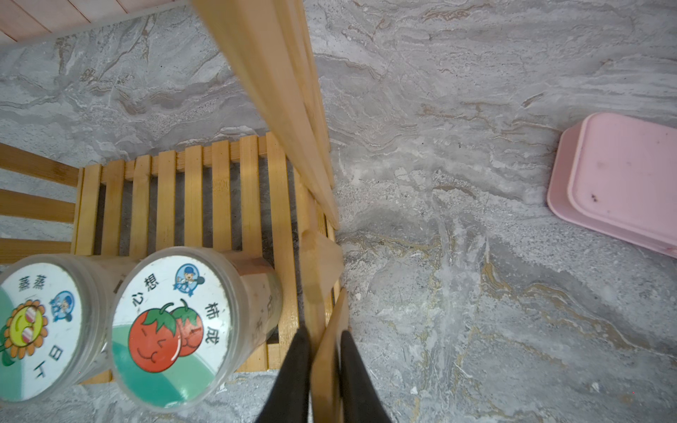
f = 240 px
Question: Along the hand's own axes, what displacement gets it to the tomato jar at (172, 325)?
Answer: left 88 millimetres, down 28 millimetres, forward 30 millimetres

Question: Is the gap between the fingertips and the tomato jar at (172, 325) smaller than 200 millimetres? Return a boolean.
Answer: true

